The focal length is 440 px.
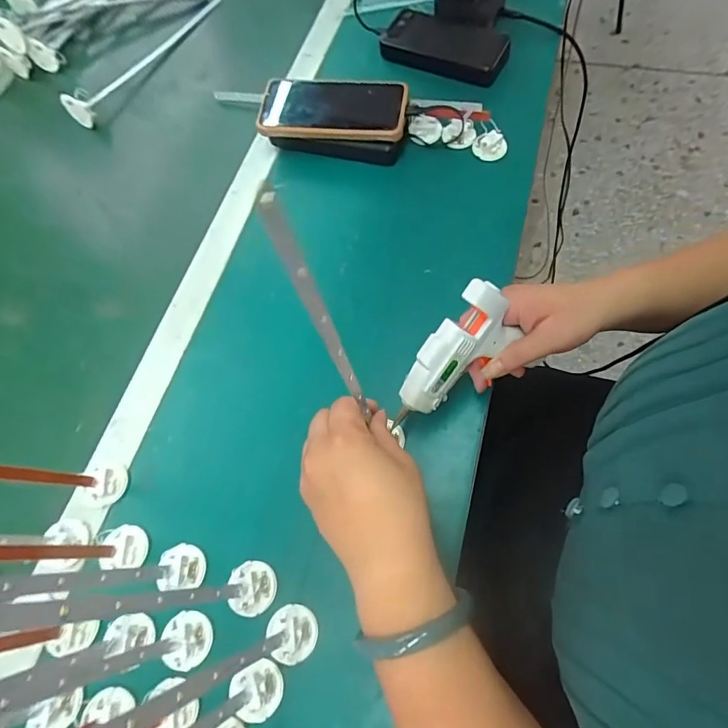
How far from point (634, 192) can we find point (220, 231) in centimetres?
131.5

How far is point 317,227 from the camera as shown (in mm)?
477

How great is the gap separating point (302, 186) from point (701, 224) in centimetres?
127.4

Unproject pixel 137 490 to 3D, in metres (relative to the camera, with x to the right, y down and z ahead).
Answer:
(-0.192, 0.113, 0.408)

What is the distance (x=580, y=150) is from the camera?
138.4cm

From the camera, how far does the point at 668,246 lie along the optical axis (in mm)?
1169

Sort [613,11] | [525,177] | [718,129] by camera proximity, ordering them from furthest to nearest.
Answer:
[613,11]
[718,129]
[525,177]

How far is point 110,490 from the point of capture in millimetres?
403

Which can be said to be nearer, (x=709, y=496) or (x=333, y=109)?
(x=709, y=496)

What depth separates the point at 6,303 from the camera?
515mm

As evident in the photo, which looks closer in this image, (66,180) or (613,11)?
(66,180)

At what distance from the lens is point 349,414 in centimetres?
27.6

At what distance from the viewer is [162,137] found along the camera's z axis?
628mm

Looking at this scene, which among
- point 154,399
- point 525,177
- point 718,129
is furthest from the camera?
point 718,129

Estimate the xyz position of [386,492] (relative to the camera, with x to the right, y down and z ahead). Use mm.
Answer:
(16, 77, 254)

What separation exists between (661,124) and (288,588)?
5.705ft

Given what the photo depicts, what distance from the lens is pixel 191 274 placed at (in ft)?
1.626

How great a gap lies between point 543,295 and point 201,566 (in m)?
0.354

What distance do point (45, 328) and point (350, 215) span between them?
0.332 metres

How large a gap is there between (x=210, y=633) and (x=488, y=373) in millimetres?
298

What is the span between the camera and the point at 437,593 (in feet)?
0.766

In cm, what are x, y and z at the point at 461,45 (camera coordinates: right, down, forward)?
(12.4, -38.1, 52.8)

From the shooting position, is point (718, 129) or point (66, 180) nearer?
point (66, 180)
